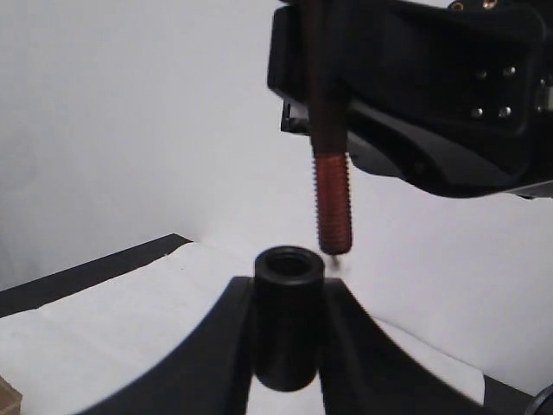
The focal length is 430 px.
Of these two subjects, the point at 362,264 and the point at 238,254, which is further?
the point at 238,254

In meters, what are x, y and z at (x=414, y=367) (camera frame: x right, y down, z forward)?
(0.024, 0.031, 0.075)

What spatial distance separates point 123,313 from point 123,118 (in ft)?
1.50

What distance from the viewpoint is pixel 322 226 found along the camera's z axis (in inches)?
4.52

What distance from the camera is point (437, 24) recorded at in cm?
12.0

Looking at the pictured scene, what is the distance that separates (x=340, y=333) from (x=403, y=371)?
0.053ft

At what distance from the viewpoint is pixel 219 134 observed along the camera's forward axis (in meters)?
0.82

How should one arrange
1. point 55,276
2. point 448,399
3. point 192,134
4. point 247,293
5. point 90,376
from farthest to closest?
point 192,134 → point 55,276 → point 90,376 → point 247,293 → point 448,399

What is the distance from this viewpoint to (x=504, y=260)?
0.65 meters

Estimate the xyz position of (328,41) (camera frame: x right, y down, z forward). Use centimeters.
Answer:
(1.2, -3.5, 10.2)

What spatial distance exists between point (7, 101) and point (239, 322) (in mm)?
1245

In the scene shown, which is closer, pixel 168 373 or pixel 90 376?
pixel 168 373

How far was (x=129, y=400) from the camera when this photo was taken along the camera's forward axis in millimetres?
62

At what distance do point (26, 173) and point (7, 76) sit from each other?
0.25m

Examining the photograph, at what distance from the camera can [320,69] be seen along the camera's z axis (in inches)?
4.08

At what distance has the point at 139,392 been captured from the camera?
65 millimetres

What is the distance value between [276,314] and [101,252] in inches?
41.70

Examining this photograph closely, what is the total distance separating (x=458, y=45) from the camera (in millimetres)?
128

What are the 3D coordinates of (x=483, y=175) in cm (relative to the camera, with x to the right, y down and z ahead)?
(6.6, -0.4, 13.7)

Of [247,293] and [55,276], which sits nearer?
[247,293]

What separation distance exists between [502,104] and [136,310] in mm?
631

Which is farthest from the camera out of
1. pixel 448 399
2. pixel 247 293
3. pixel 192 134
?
pixel 192 134

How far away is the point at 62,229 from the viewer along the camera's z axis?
110.3cm
